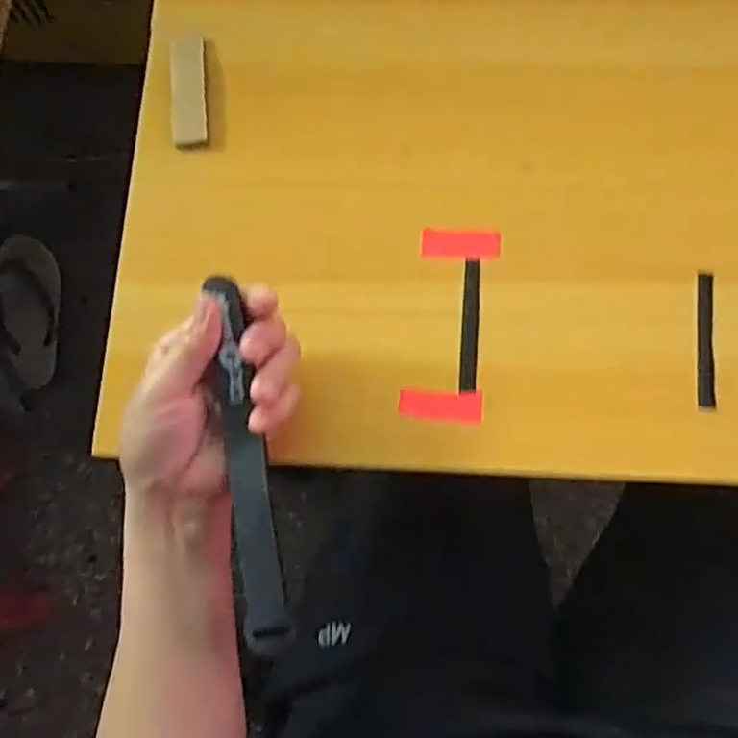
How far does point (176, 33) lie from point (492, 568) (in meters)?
0.454

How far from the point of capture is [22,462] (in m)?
0.935

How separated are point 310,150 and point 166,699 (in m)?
0.356

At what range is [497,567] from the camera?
534 mm

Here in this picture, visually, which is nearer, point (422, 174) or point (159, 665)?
point (159, 665)

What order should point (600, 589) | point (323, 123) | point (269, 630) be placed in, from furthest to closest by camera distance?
point (600, 589) > point (323, 123) > point (269, 630)

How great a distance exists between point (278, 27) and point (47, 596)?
2.679 ft

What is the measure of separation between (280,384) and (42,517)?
73.7 centimetres

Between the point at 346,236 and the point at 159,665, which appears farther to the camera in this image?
the point at 346,236

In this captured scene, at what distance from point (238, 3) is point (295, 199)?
0.483 ft

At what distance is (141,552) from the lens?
0.374 meters

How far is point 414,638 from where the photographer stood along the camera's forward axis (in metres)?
0.484

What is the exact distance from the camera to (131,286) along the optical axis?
437 millimetres

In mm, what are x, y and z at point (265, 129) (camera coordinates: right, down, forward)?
(-71, -165, 470)

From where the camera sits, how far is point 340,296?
498mm

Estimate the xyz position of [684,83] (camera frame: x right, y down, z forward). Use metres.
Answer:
(0.218, -0.198, 0.473)

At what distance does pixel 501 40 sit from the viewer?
49.3 cm

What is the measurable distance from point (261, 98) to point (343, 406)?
8.81 inches

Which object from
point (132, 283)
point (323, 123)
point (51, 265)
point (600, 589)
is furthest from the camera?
point (51, 265)

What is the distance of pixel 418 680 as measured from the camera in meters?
0.476

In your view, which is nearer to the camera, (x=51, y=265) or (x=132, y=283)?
(x=132, y=283)

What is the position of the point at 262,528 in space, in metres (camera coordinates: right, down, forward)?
(-0.056, 0.085, 0.361)

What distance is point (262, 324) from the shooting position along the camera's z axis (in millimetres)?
360
